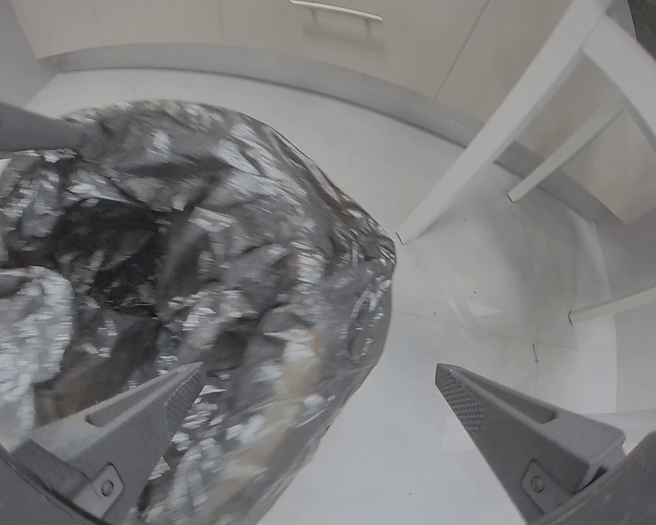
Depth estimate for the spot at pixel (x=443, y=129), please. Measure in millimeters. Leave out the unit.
522
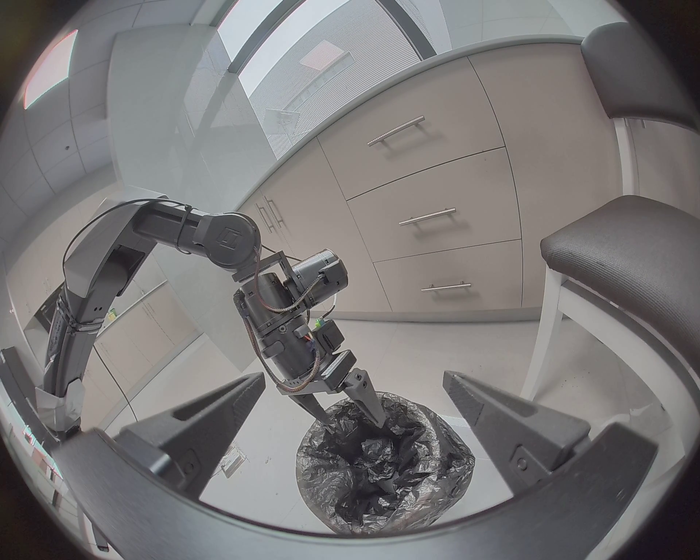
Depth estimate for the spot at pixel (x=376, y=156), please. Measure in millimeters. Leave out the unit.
438
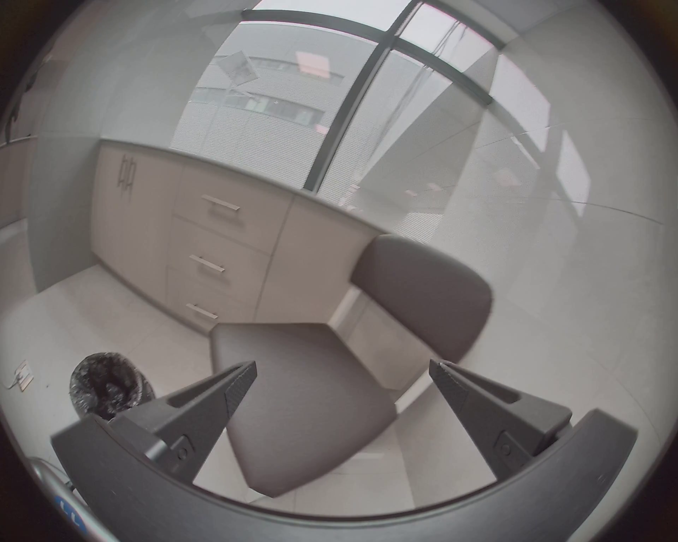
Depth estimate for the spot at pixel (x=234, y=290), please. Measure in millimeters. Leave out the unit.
631
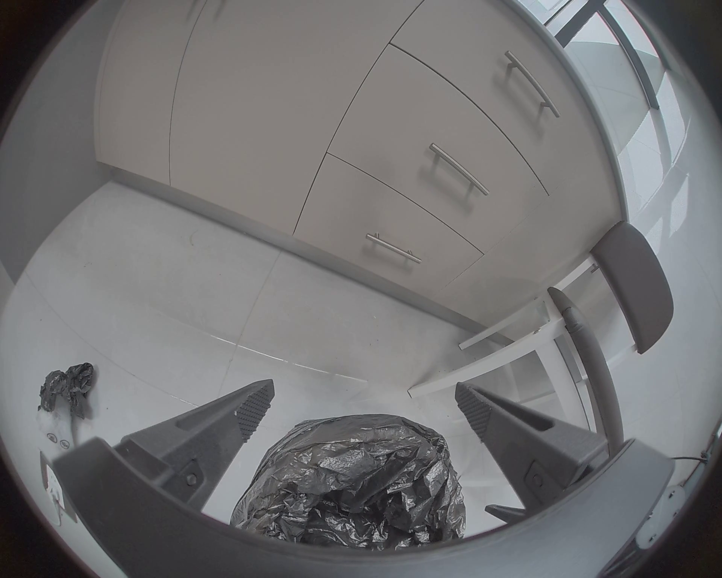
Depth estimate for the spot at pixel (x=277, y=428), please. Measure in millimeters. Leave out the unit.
309
